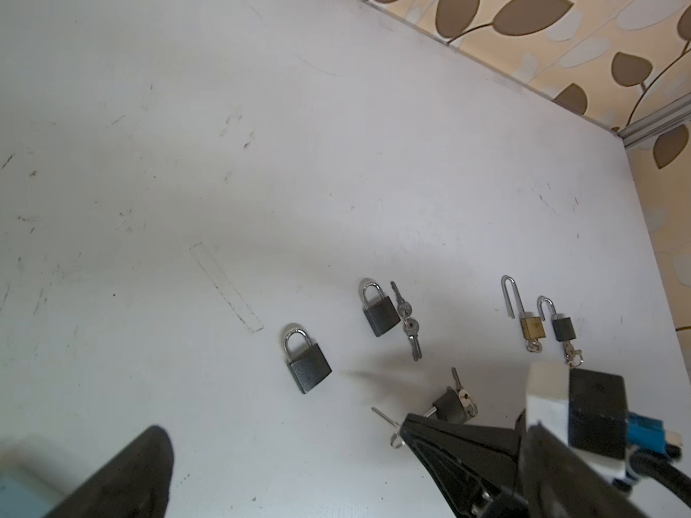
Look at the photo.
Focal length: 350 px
Where's the padlock at (309, 368) relative to the claw, left or right?

left

what's the side-to-side gap from the fingers to the key at (410, 324)
Give it in metres.

right 0.071

Question for the scene: gripper goes 0.074 metres ahead in its facing direction — is the padlock at (309, 368) still beyond it?

yep

How far must the jaws travel forward to reach the level of the key at (410, 324) (metres)? Just the number.

0.244

